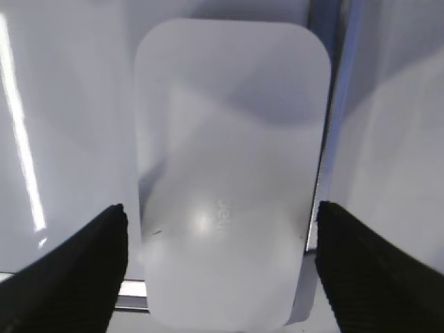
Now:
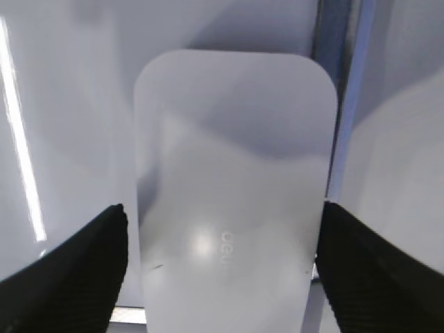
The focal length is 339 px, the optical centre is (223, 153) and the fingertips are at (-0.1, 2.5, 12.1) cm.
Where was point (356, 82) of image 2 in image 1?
[350, 56]
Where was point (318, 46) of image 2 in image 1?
[313, 19]
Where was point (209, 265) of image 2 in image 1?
[207, 236]
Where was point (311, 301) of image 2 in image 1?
[305, 273]
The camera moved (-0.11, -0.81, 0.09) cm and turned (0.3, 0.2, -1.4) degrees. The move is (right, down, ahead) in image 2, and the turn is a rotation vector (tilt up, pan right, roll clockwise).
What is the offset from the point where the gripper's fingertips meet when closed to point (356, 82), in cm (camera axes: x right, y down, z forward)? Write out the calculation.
Same point in image 1: (350, 56)
Lens distortion: small
With the camera's turn undone = (350, 56) rotated by (-0.3, -0.2, 1.4) degrees = (351, 61)
Shift in y = 61 - 82 = -21 px
Pixels from centre = 61 - 153 = -92 px
Depth = (focal length × move down - pixels from centre × move ahead) / shift = (339 × (-0.81) - (-92) × 0.09) / (-21) = (-274.59 - (-8.28)) / (-21) = -266.31 / (-21) = 12.7 cm
Right of the camera = (x - centre x) × depth / focal length = (356 - 223) × 12.7 / 339 = 5.0 cm
Down from the camera = (y - centre y) × depth / focal length = (82 - 153) × 12.7 / 339 = -2.7 cm
Offset = (right, down, depth) - fingertips = (5.0, -2.7, 12.7) - (-0.1, 2.5, 12.1) = (5.1, -5.2, 0.6) cm
Would closing now pinch that exact spot? no
